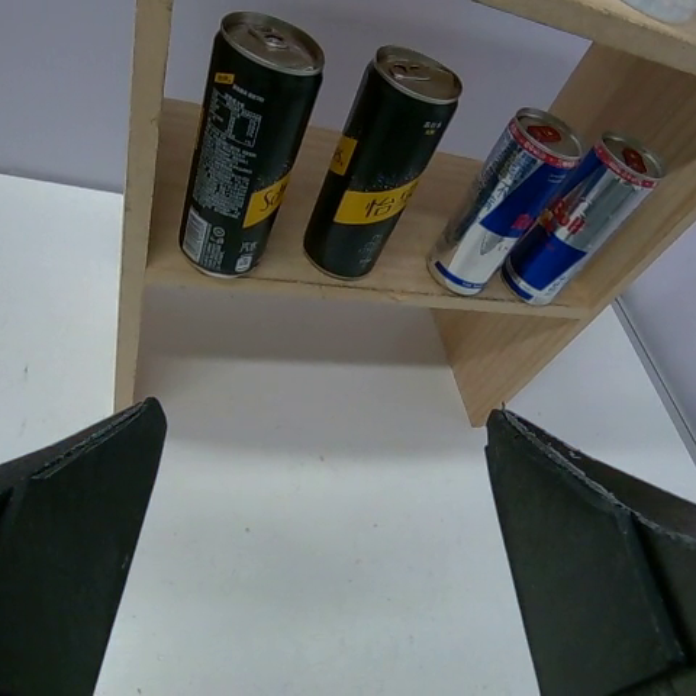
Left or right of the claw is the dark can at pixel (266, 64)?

Left

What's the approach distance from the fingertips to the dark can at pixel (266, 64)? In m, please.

0.193 m

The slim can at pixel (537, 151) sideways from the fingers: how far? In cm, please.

Right 12.1 cm

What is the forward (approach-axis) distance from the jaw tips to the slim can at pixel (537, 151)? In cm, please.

23.9 cm

